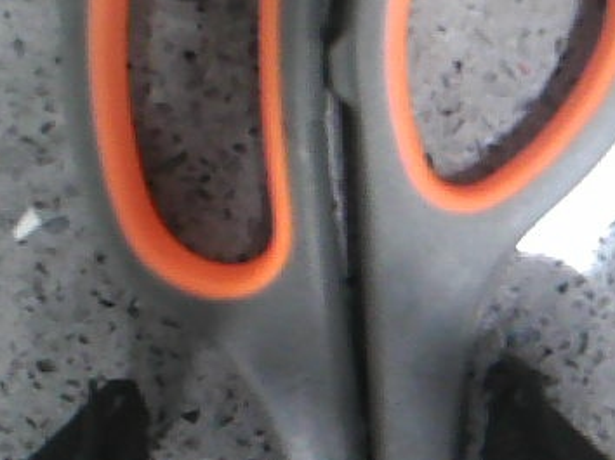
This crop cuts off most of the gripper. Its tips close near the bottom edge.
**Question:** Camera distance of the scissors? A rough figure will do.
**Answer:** 12 centimetres

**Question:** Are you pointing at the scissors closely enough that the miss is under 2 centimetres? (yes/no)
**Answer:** yes

